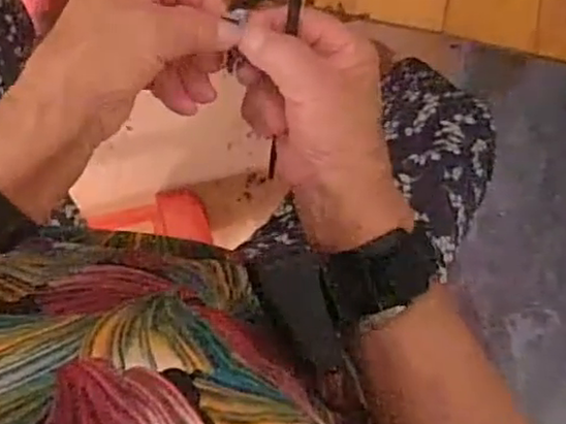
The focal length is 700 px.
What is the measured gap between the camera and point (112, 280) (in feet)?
1.289

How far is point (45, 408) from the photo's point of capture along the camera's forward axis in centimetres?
26.2

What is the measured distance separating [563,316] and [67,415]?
2.204 feet

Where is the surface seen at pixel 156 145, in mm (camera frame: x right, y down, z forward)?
(-183, -96, 982)

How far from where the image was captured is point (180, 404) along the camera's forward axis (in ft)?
0.932

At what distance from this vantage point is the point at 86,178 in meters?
0.984

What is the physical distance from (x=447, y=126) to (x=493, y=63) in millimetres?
407

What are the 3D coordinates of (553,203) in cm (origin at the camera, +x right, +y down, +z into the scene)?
(30.9, -1.2, 83.8)

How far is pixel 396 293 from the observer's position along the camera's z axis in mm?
370

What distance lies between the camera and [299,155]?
0.371 metres

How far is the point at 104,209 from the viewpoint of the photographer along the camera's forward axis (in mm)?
997

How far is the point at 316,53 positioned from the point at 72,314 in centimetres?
18.2

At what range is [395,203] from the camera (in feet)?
1.223

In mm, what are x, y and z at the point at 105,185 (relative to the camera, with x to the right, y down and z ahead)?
(-258, -40, 991)

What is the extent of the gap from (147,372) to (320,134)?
146 mm

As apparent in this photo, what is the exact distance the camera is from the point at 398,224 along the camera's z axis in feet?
1.215

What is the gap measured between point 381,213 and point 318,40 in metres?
0.097
